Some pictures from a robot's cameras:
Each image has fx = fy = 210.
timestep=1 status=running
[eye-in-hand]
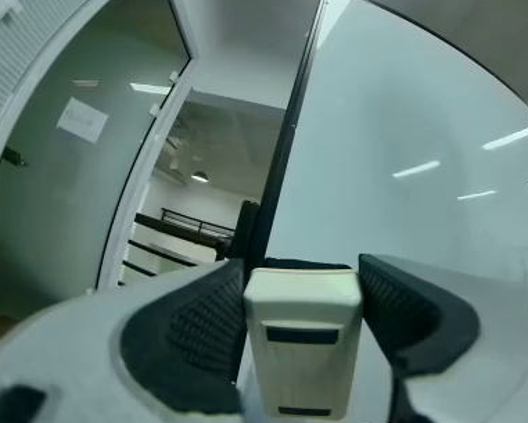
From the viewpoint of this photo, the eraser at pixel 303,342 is 8.5 centimeters away.
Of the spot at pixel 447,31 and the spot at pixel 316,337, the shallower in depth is the spot at pixel 316,337.
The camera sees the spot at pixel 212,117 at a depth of 343.4 centimeters.
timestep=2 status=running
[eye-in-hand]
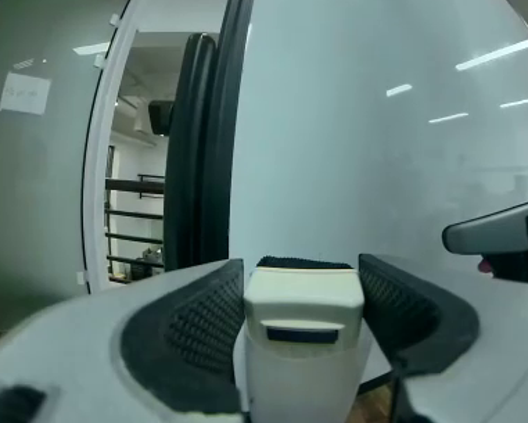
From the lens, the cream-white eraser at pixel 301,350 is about 8.7 centimeters away.
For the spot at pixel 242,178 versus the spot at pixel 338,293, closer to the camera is the spot at pixel 338,293.
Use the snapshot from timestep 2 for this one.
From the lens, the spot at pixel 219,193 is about 14.0 centimeters away.
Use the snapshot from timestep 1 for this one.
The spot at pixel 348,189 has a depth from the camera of 27.0 centimeters.
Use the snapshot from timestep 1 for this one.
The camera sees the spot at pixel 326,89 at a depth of 27.9 centimeters.
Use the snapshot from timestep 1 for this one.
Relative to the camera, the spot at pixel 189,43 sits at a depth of 132.2 centimeters.
